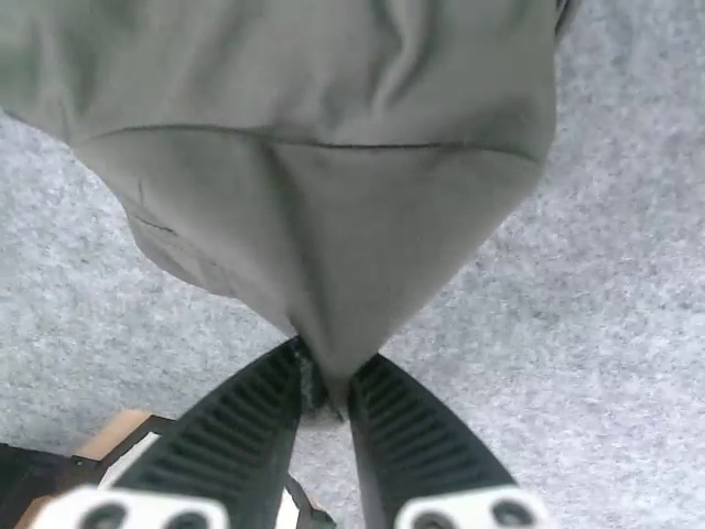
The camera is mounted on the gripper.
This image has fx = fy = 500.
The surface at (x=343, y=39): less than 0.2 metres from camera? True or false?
True
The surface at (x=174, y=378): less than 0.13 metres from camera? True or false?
False
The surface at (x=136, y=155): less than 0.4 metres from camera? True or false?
True
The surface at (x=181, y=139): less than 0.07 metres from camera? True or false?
False
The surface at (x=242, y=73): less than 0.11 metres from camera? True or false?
False
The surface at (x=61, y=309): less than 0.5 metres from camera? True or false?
True
